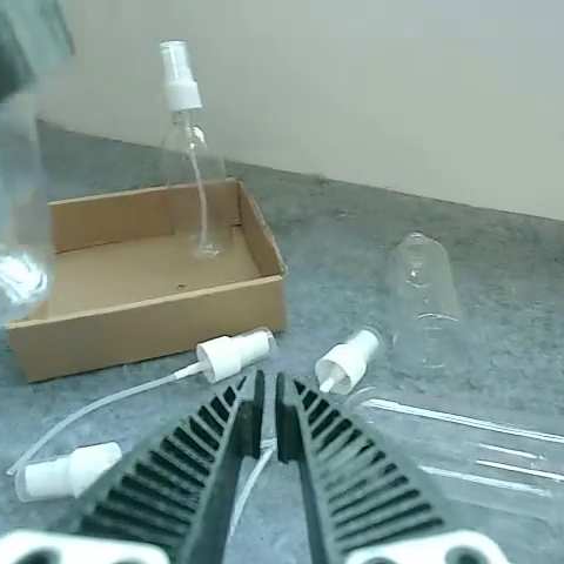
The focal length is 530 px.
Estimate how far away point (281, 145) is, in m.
0.51
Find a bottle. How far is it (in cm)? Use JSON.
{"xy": [190, 161], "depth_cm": 35.7}
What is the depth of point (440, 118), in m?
0.43
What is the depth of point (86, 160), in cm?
56.5
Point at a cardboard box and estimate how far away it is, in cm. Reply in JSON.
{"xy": [143, 269], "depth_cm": 38.6}
